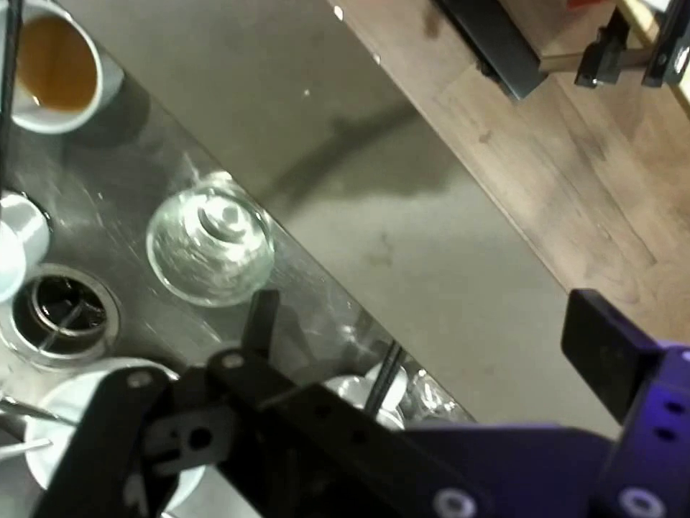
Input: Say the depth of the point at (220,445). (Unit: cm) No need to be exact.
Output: Around 12 cm
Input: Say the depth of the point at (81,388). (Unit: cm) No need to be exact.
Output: Around 47 cm
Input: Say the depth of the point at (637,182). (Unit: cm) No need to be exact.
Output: Around 134 cm
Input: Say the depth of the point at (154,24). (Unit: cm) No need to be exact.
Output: Around 25 cm
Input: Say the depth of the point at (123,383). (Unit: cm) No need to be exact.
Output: Around 10 cm
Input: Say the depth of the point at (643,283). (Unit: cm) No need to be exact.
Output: Around 146 cm
